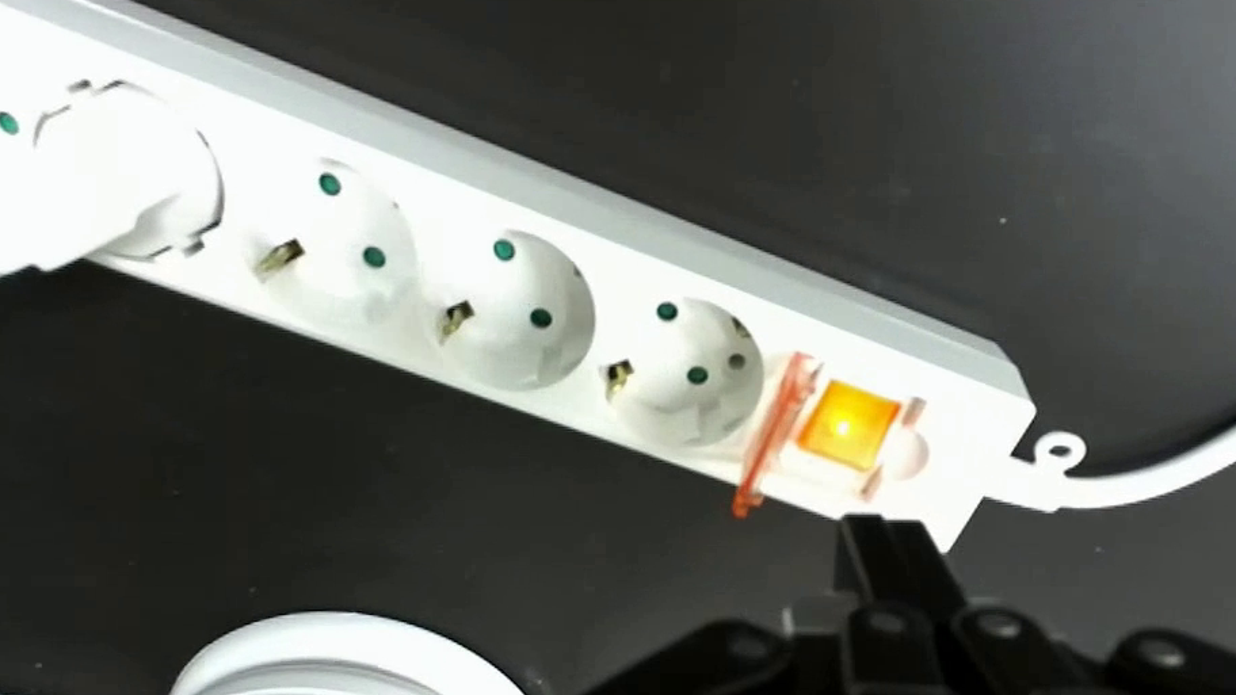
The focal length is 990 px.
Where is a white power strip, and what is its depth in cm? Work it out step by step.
Location: (399, 241)
Edges: (403, 368), (486, 144)
Span in the image = √((486 - 403)² + (368 - 144)²) = 239 px
True span ≈ 5.7 cm
Distance from the camera = focal length · true span / span in the image = 990 · 5.7 / 239 = 23.6 cm
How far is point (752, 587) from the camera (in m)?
0.320
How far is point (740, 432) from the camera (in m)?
0.247
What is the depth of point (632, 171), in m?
0.252
